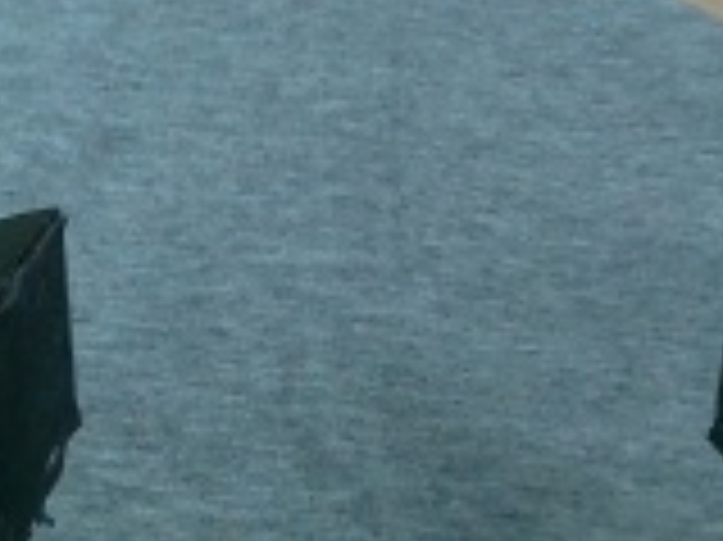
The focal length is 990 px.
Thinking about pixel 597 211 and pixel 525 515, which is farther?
pixel 597 211

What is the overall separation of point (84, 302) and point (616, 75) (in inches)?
3.90

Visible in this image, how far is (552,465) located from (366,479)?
27 mm

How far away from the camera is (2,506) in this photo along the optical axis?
7.9cm

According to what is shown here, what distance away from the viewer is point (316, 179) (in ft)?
0.529

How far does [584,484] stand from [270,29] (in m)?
0.092

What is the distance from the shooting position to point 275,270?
0.154 metres

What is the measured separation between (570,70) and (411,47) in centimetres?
2.8

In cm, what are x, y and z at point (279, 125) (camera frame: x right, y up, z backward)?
(-1.4, 2.5, -16.5)

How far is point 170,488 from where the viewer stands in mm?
139

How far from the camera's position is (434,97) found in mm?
170

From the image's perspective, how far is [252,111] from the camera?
16.6 centimetres

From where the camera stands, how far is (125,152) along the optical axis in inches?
6.31

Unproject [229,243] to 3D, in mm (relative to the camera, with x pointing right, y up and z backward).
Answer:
(-21, 4, -155)

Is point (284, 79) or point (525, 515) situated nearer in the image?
point (525, 515)

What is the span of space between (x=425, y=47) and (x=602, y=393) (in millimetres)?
67

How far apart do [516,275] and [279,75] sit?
0.174ft

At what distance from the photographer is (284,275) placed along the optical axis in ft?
0.504

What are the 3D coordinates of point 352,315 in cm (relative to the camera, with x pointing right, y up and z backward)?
(-0.2, -0.7, -15.2)

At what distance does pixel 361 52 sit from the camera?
6.80 inches
